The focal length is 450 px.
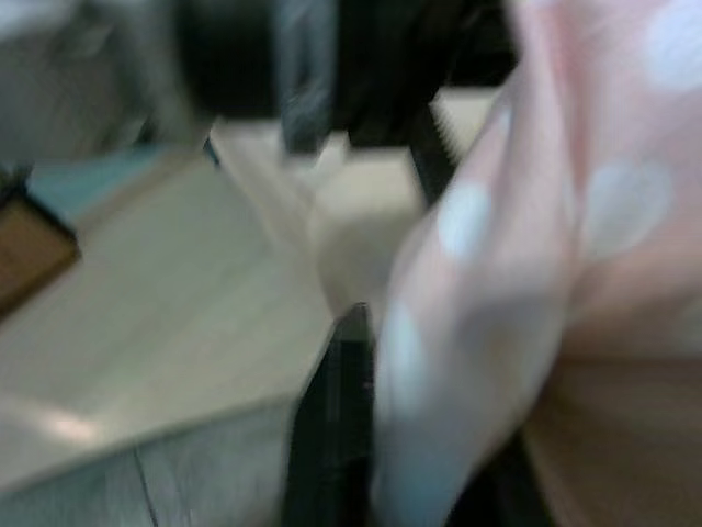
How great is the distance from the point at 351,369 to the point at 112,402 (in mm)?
928

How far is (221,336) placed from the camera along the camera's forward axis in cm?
85.8

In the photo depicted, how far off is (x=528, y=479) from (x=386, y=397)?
21 mm

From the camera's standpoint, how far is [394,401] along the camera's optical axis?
0.203 ft

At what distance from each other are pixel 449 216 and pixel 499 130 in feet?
0.04

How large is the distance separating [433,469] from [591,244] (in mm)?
38

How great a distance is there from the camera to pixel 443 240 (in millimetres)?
61

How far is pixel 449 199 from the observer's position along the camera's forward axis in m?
0.06

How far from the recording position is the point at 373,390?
0.221 ft

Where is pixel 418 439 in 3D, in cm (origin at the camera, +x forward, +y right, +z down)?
(6.0, 0.9, 2.4)

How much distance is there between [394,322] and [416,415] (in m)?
0.01

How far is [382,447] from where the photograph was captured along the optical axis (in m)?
0.06

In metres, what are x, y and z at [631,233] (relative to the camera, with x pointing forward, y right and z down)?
(0.061, 0.038, -0.004)

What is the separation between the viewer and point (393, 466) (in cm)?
6.1

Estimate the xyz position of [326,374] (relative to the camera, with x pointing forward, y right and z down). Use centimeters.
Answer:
(7.3, -0.5, 1.9)

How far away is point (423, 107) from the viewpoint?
4.14 inches

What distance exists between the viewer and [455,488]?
2.35 inches

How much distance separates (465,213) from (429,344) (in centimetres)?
1.8
